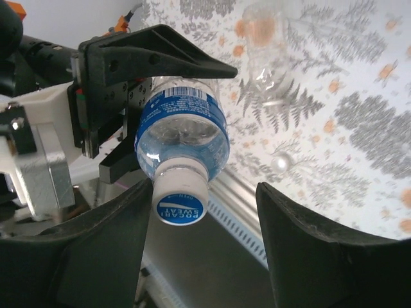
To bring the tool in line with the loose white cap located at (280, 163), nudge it right.
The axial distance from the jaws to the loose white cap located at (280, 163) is 18.7 centimeters.
